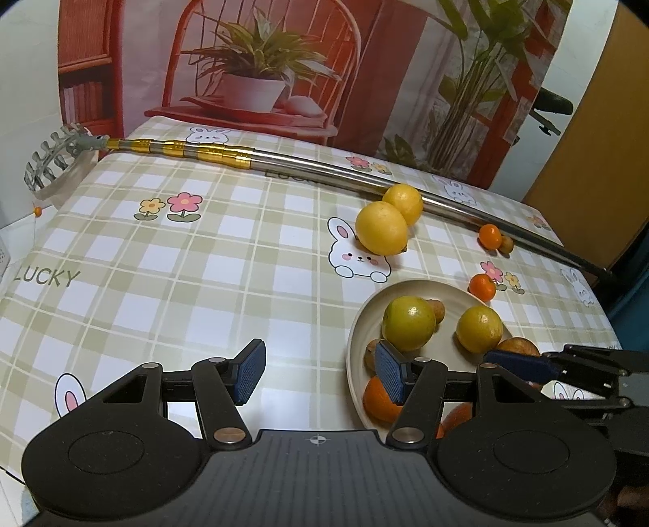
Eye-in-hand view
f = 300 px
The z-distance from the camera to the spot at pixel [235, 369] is 10.1 centimeters.
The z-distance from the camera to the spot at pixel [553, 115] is 73.2 centimeters.
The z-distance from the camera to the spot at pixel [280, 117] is 64.0 centimeters.
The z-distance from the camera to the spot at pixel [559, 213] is 58.8 centimeters.
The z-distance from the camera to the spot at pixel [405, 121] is 66.7 centimeters.
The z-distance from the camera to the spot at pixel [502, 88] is 57.3 centimeters.
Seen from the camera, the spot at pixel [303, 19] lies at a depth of 46.0 centimeters.
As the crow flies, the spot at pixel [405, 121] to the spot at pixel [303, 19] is 35.3 centimeters.
